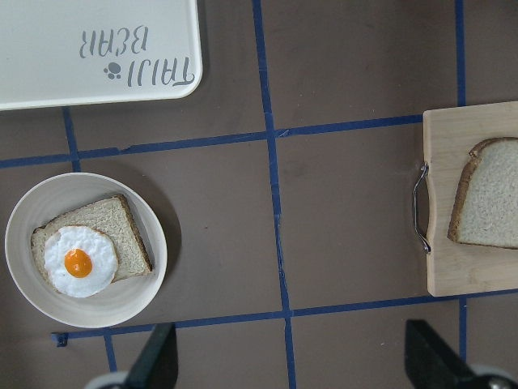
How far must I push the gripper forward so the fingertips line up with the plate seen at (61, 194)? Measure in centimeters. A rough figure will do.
About 30 centimeters

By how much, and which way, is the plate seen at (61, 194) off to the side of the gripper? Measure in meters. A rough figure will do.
Left by 0.26 meters

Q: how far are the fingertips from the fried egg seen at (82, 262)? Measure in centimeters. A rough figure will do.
About 38 centimeters

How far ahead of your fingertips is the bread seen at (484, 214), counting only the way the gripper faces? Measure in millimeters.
About 299 millimeters

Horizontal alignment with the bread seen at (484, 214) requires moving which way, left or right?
Right

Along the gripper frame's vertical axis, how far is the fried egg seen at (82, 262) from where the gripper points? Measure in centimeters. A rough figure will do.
Down by 6 centimeters

